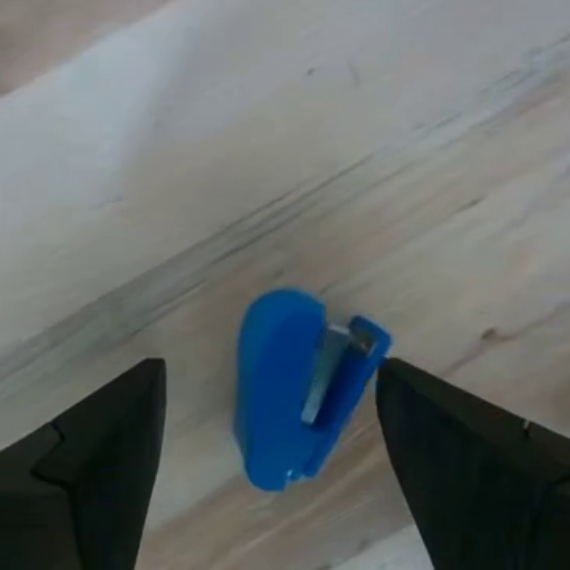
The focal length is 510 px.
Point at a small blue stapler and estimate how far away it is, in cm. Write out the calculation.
Position in the image: (292, 388)
Edges: (254, 484), (325, 311)
Apparent size = √((325 − 254)² + (484 − 311)²) = 187 px
Actual size ≈ 4.0 cm
Distance = focal length × actual size ÷ apparent size = 510 × 4.0 ÷ 187 = 10.9 cm
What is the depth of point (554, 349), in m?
0.120
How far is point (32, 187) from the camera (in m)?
0.102
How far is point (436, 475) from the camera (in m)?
0.083
